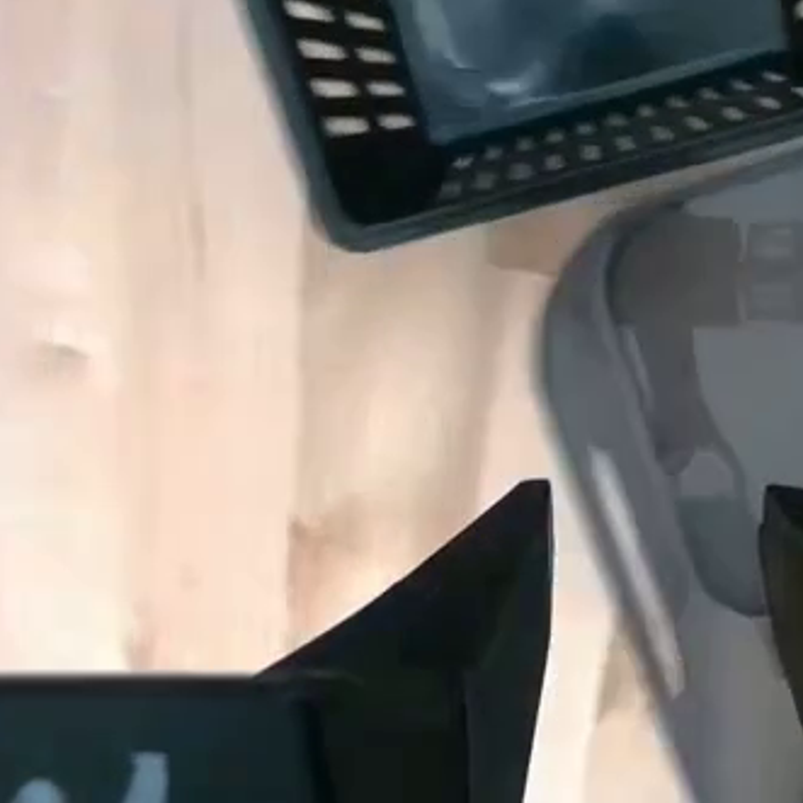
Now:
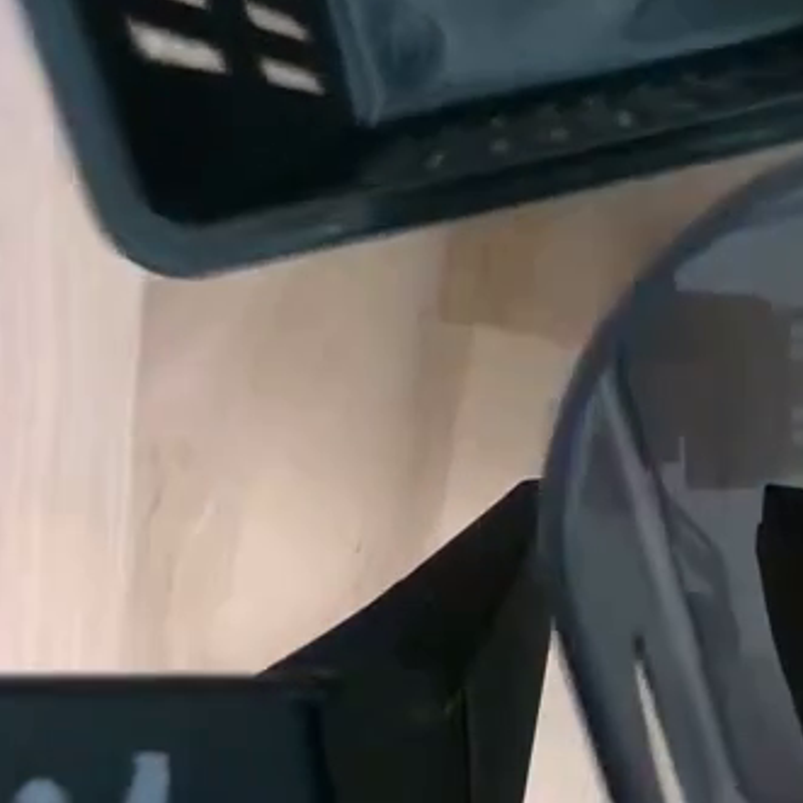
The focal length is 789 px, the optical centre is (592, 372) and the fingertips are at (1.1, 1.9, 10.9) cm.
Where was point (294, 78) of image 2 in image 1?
[398, 122]
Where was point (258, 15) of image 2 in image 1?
[375, 88]
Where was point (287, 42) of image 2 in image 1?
[392, 99]
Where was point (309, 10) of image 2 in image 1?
[400, 74]
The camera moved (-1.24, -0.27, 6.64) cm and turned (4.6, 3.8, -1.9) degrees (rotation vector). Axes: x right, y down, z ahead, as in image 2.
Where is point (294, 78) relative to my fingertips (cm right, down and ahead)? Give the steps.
In image 1: (398, 122)
Lens distortion: small
With the camera's turn undone = (398, 122) rotated by (-4.6, -3.8, 1.9) degrees = (354, 179)
Disparity in y = 179 − 78 = 101 px
Pixels from centre = 179 − 372 = -193 px
Depth = (focal length × move down − pixels from centre × move ahead) ÷ disparity = (789 × (-0.27) − (-193) × 6.64) ÷ 101 = (-213.03 − (-1281.52)) ÷ 101 = 1068.49 ÷ 101 = 10.6 cm
Right of the camera = (x − centre x) × depth ÷ focal length = (294 − 592) × 10.6 ÷ 789 = -4.0 cm
Down from the camera = (y − centre y) × depth ÷ focal length = (78 − 372) × 10.6 ÷ 789 = -3.9 cm
From the fingertips = (right, down, depth) − fingertips = (-4.0, -3.9, 10.6) − (1.1, 1.9, 10.9) = (-5.1, -5.8, -0.3) cm
Is that point where the fingertips would close? no
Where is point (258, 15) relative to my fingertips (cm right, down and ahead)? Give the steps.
In image 1: (375, 88)
Lens distortion: small
With the camera's turn undone = (375, 88) rotated by (-4.6, -3.8, 1.9) degrees = (333, 145)
Disparity in y = 145 − 15 = 130 px
Pixels from centre = 145 − 372 = -227 px
Depth = (focal length × move down − pixels from centre × move ahead) ÷ disparity = (789 × (-0.27) − (-227) × 6.64) ÷ 130 = (-213.03 − (-1507.28)) ÷ 130 = 1294.25 ÷ 130 = 10.0 cm
Right of the camera = (x − centre x) × depth ÷ focal length = (258 − 592) × 10.0 ÷ 789 = -4.2 cm
Down from the camera = (y − centre y) × depth ÷ focal length = (15 − 372) × 10.0 ÷ 789 = -4.5 cm
From the fingertips = (right, down, depth) − fingertips = (-4.2, -4.5, 10.0) − (1.1, 1.9, 10.9) = (-5.3, -6.4, -0.9) cm
Is that point where the fingertips would close? no
